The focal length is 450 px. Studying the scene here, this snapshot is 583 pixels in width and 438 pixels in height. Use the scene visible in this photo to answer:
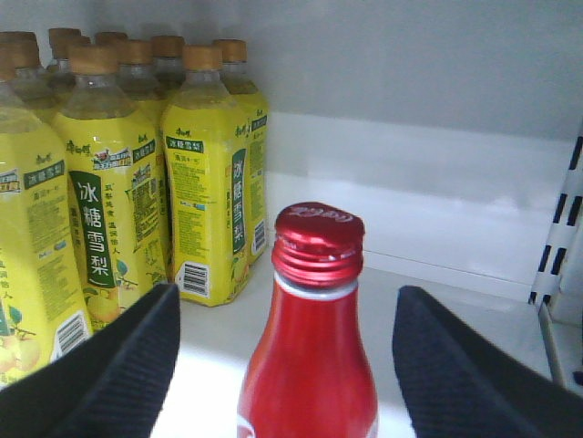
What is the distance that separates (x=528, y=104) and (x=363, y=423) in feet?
1.06

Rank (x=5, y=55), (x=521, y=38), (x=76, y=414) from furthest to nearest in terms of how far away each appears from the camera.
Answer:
(x=521, y=38) → (x=5, y=55) → (x=76, y=414)

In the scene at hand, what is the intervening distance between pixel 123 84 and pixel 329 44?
0.19 m

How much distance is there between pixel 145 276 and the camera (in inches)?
13.70

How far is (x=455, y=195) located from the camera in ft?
1.39

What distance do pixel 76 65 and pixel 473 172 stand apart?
1.096 feet

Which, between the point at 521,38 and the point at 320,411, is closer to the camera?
the point at 320,411

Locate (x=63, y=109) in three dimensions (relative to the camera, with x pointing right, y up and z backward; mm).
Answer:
(-156, 65, -309)

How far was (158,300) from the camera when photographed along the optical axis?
0.336 ft

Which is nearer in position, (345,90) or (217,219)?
(217,219)

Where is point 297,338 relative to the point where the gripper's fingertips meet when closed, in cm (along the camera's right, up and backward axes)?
(0.2, -1.2, -2.2)

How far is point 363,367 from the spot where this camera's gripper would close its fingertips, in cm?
5.2

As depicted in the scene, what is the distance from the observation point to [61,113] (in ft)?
1.01

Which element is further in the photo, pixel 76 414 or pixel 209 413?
pixel 209 413

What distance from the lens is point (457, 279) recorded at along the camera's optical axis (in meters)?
0.45

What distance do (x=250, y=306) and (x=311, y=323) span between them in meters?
0.28

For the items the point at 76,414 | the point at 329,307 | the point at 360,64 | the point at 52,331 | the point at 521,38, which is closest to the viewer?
the point at 76,414

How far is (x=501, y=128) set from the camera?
0.39 meters

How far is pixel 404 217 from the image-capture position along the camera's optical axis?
1.462 feet

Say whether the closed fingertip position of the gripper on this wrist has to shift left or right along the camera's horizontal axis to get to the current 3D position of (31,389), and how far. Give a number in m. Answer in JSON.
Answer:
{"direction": "left", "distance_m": 0.040}

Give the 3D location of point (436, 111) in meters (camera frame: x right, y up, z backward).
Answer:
(0.131, 0.083, -0.406)

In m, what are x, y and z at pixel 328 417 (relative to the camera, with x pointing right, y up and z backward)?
(0.012, -0.070, -0.149)

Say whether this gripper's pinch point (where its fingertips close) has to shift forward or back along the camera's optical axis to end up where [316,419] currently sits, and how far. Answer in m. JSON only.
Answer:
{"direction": "forward", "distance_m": 0.027}

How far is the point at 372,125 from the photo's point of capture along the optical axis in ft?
1.41

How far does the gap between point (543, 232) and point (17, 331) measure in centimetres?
41.7

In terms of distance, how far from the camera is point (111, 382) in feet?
0.24

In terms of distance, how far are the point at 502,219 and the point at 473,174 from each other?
0.05 m
